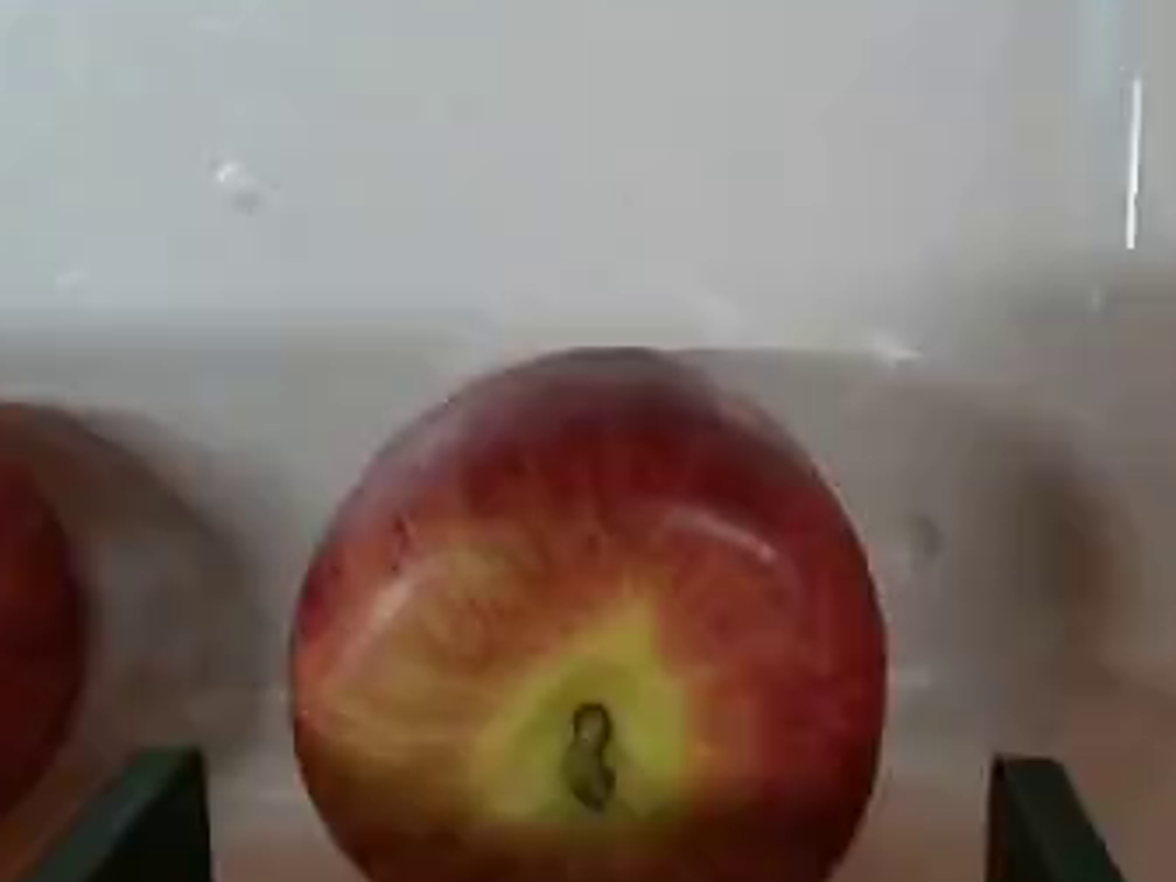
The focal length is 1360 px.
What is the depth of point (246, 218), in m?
0.206
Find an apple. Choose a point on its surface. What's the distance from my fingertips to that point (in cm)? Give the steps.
Where the fingertips would meet: pixel (606, 778), depth ≈ 15.6 cm
Apple: pixel (589, 677), depth ≈ 14.8 cm
Forward = object depth − fingertip depth = 14.8 − 15.6 = -0.8 cm
Right of the fingertips ≈ -0.1 cm
Down from the fingertips ≈ -1.4 cm
Straight-line distance = √(forward² + right² + down²) = √((-0.8)² + (-0.1)² + (-1.4)²) = 1.6 cm
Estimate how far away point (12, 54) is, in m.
0.202
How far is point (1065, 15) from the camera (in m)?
0.201
